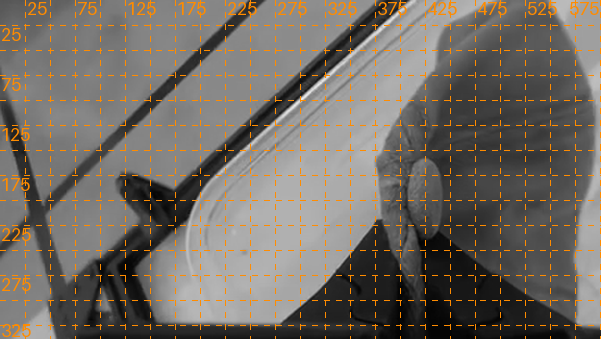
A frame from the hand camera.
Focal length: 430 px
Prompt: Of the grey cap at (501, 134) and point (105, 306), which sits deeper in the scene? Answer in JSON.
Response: {"result": "point (105, 306)"}

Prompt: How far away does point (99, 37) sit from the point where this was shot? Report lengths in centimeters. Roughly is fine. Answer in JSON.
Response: {"result_cm": 211}

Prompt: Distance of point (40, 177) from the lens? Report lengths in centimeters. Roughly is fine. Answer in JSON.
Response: {"result_cm": 192}

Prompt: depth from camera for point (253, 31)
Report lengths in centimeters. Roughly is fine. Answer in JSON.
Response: {"result_cm": 171}

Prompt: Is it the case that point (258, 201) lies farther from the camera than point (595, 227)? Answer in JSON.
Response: {"result": true}

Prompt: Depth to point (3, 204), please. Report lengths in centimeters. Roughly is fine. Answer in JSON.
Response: {"result_cm": 195}

